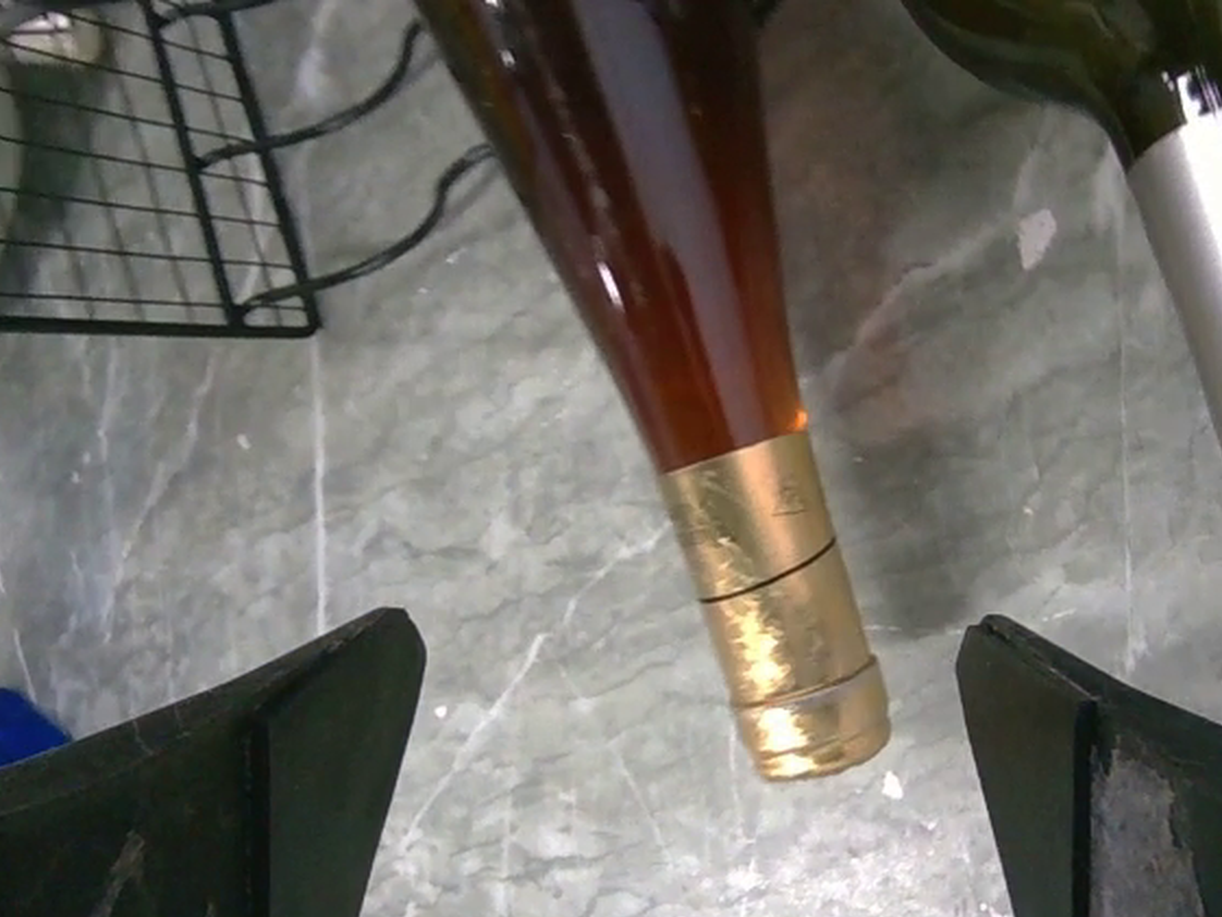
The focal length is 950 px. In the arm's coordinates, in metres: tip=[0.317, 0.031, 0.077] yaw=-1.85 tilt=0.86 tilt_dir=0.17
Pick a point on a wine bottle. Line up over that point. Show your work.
Wine bottle: at (1218, 86)
Spot straight below the gripper: (751, 608)
Gap right in the image ≈ 0.070 m
Gap up in the image ≈ 0.075 m
Image right, in the arm's axes = (cos(yaw), sin(yaw)) = (cos(-1.85), sin(-1.85)) = (-0.276, -0.961)
Image up, in the arm's axes = (-sin(yaw), cos(yaw)) = (0.961, -0.276)
Move = gap right × image right + gap up × image up = 0.070 × (-0.276, -0.961) + 0.075 × (0.961, -0.276) = (0.053, -0.088) m
Goal = tip + move = (0.317, 0.031) + (0.053, -0.088) = (0.370, -0.057) m
Distance to move = √(0.053² + (-0.088)²) = 0.103 m
Lined up already (within 0.02 m)? 0.103 ≥ 0.02, so no
